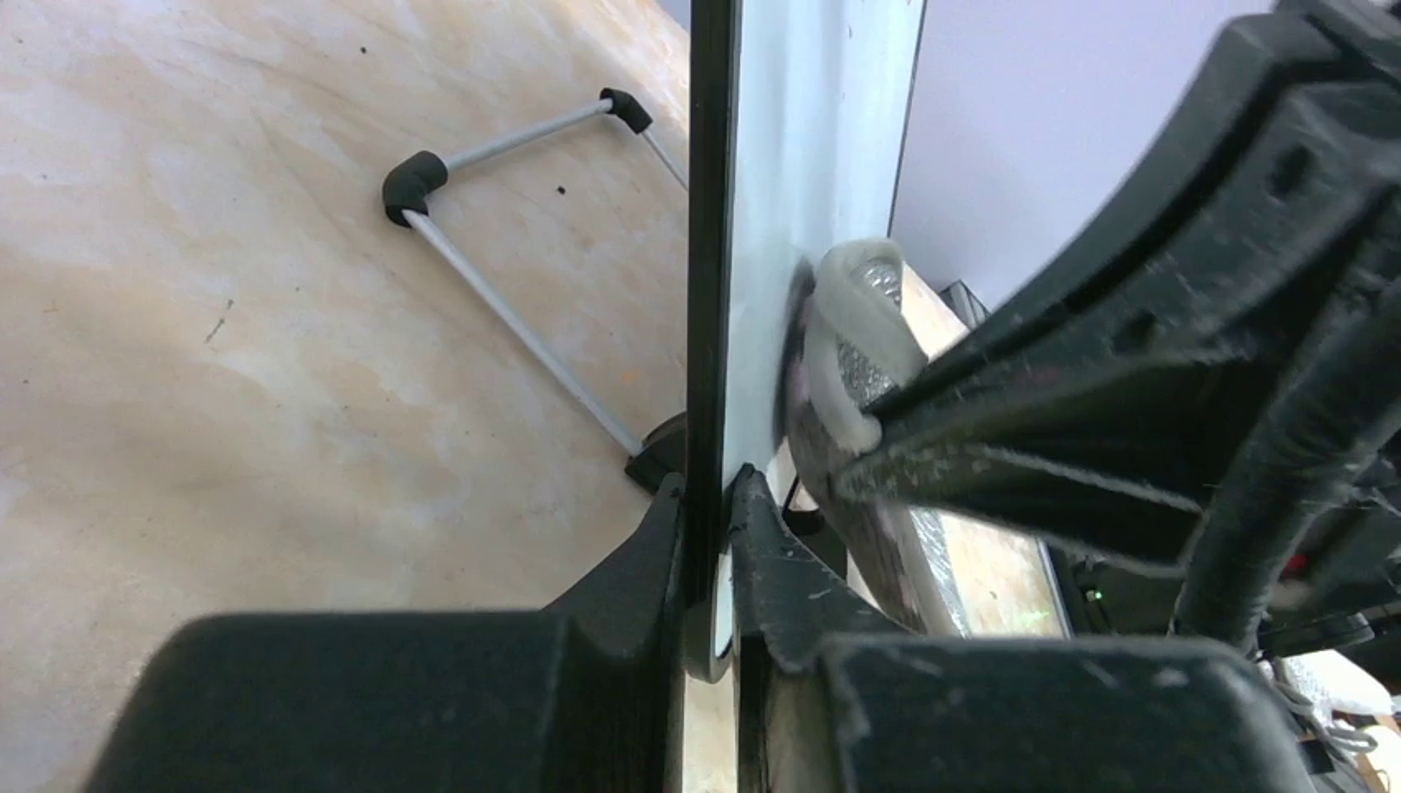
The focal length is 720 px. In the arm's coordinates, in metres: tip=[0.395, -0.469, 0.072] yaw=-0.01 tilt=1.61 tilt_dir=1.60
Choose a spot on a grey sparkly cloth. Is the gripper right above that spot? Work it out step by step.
Grey sparkly cloth: pixel (892, 536)
Spot straight below the gripper: (712, 489)
Gap right in the image ≈ 0.059 m
Gap up in the image ≈ 0.012 m (measured parallel to the ground, though from here the point appears below the landing spot)
Image right, in the arm's axes = (cos(yaw), sin(yaw)) = (cos(-0.01), sin(-0.01)) = (1.000, -0.010)
Image up, in the arm's axes = (-sin(yaw), cos(yaw)) = (0.010, 1.000)
Move = gap right × image right + gap up × image up = 0.059 × (1.000, -0.010) + 0.012 × (0.010, 1.000) = (0.059, 0.011) m
Target = tip + move = (0.395, -0.469) + (0.059, 0.011) = (0.454, -0.458) m
Distance to move = √(0.059² + 0.011²) = 0.060 m
Lined up (within 0.02 m)? 0.060 ≥ 0.02, so no
